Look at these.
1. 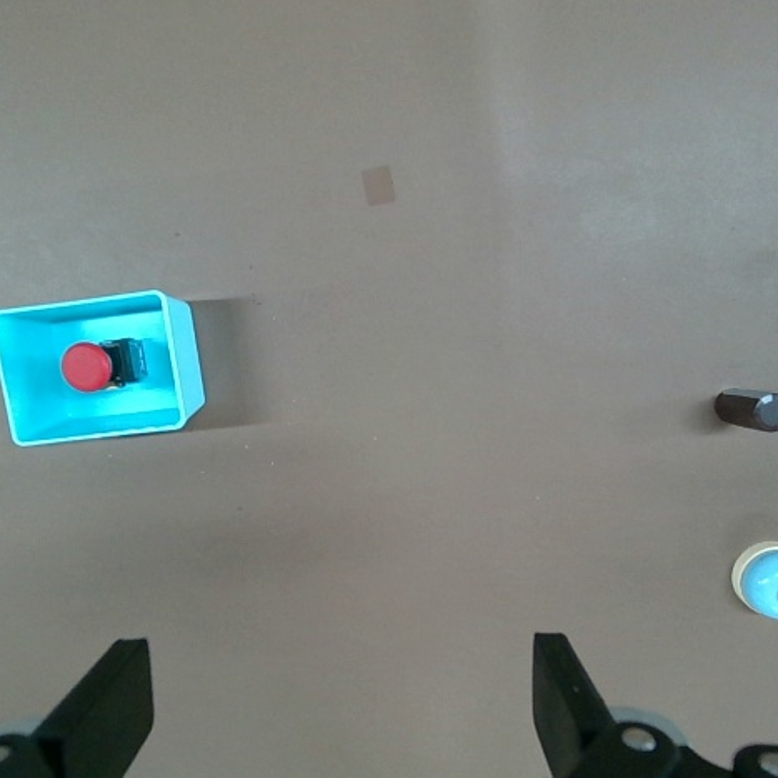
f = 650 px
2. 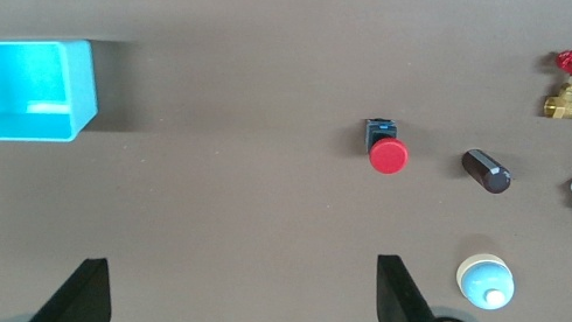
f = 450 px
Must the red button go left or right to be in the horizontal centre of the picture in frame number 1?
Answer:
right
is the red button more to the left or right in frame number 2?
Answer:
right
